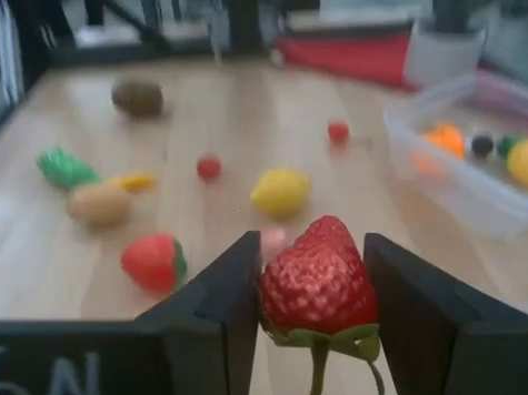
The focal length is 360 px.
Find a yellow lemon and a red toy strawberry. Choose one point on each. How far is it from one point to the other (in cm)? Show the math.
Yellow lemon: at (282, 188), depth ~ 33.0 cm
Red toy strawberry: at (317, 293), depth ~ 8.2 cm
Gap in the image plane ~ 3.0 cm
Depth gap = 33.0 - 8.2 = 24.8 cm
Distance = sqrt(gap in the image plane**2 + depth gap**2) = sqrt(3.0**2 + 24.8**2) = 25.0 cm
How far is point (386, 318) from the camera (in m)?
0.09
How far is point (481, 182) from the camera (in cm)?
28.3
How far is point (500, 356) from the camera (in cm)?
4.9
